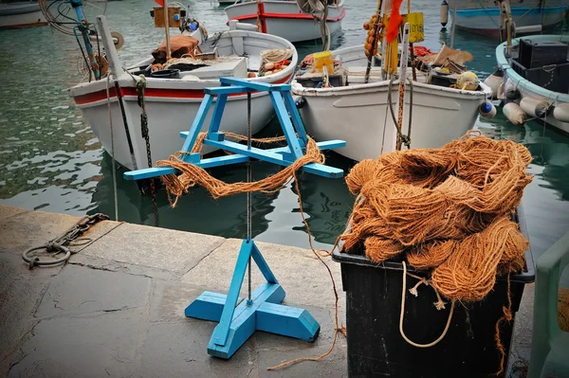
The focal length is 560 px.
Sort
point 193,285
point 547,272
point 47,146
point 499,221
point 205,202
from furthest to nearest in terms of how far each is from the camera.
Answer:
point 47,146
point 205,202
point 193,285
point 499,221
point 547,272

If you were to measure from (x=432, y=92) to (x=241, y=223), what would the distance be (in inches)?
125

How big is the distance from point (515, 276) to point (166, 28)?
747 cm

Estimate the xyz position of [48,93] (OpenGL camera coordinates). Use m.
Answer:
(-6.12, 2.49, -14.60)

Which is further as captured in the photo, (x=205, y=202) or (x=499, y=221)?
(x=205, y=202)

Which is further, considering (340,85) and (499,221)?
(340,85)

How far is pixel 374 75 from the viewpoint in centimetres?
927

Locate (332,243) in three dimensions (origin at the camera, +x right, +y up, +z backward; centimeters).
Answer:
(59, -66, -690)

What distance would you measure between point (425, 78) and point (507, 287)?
23.3ft

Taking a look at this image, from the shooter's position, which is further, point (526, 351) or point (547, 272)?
point (526, 351)

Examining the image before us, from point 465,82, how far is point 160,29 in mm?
22816

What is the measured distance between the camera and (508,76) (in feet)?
37.8

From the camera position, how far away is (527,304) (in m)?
3.74

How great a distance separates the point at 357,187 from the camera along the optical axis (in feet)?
10.2

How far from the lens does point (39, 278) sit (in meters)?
4.50

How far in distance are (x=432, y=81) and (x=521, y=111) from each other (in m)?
3.33

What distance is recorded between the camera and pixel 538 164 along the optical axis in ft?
30.8

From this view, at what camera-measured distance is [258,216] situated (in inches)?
303

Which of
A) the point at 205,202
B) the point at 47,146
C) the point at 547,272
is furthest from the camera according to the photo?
the point at 47,146

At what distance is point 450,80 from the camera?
851cm

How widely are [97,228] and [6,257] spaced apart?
2.75 ft

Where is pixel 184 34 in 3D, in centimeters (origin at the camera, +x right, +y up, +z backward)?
(-220, 340, -1234)

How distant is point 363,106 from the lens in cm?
820
